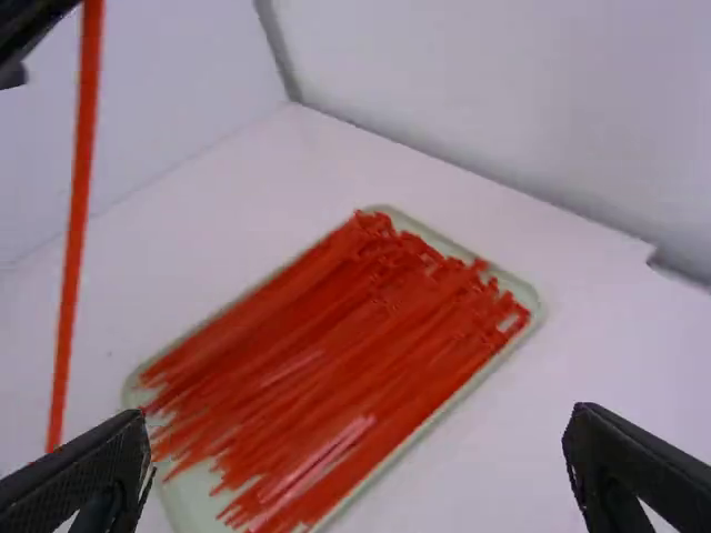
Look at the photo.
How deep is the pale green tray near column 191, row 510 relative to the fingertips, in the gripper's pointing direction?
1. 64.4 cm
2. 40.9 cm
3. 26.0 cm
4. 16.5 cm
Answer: 4
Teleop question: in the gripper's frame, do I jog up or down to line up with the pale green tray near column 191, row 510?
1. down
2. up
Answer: 1
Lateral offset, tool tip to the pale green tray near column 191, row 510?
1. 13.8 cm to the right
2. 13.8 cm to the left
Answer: 2
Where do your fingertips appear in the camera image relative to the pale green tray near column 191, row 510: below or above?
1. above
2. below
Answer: 1
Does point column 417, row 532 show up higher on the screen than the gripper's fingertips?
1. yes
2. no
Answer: 2
